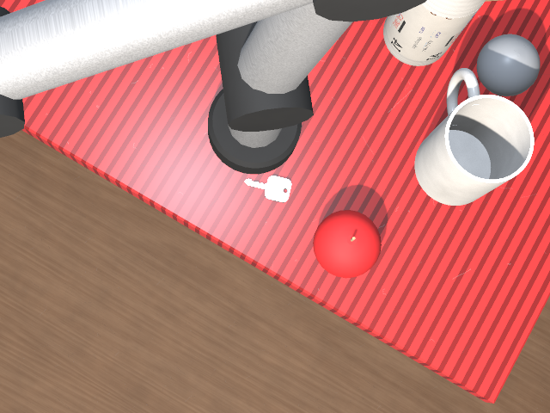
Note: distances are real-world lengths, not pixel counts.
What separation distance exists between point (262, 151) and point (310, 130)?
65 mm

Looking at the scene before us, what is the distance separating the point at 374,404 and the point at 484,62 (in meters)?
1.05

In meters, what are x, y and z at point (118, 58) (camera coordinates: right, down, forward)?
(-0.088, -0.083, 0.517)

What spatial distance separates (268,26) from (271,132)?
206mm

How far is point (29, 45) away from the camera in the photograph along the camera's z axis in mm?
519

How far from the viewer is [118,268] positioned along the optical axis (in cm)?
175.7

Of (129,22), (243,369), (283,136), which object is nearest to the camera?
(129,22)

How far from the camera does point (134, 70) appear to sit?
85.1 cm

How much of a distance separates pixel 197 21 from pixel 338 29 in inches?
3.58

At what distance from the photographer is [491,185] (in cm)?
75.5

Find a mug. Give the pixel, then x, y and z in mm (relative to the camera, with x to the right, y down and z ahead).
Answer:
(475, 144), at (187, -57, 860)

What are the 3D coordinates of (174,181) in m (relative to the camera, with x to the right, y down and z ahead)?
(-0.092, -0.022, 0.837)

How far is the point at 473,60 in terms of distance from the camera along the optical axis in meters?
0.88

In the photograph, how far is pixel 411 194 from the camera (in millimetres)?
852

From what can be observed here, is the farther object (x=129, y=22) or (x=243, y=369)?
(x=243, y=369)

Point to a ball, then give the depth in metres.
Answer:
(508, 64), 0.822 metres

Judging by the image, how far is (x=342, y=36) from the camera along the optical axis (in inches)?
34.33

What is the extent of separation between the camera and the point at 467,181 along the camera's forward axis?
75.6 centimetres

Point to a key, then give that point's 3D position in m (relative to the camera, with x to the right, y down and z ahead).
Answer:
(273, 188), at (-0.001, -0.017, 0.840)

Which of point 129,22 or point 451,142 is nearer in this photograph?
point 129,22
